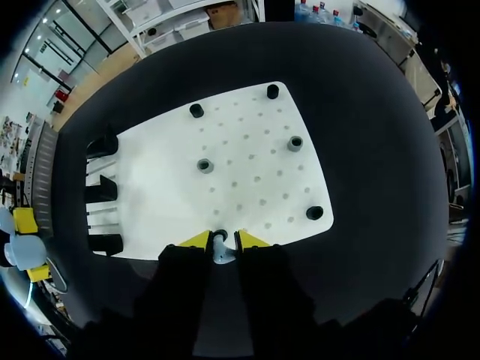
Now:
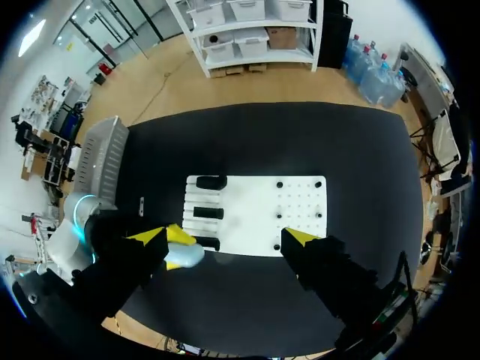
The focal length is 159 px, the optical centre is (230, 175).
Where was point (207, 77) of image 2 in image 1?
hidden
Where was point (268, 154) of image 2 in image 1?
[181, 82]
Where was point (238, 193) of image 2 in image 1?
[136, 149]
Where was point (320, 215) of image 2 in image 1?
[298, 142]
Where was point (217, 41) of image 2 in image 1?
[157, 33]
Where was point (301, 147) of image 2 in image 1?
[232, 60]
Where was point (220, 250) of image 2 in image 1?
[131, 255]
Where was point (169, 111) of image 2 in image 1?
hidden
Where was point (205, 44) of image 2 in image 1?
[145, 40]
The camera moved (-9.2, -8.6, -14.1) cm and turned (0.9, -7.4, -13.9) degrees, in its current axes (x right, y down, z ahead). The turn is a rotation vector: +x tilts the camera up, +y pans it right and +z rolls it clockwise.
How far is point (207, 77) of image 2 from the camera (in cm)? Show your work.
Same point in image 1: hidden, so can't triangulate
Estimated depth ≈ 147.4 cm
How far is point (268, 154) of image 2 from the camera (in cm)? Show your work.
Same point in image 1: (181, 82)
Lens distortion: too large to triangulate
Estimated depth ≈ 32.6 cm
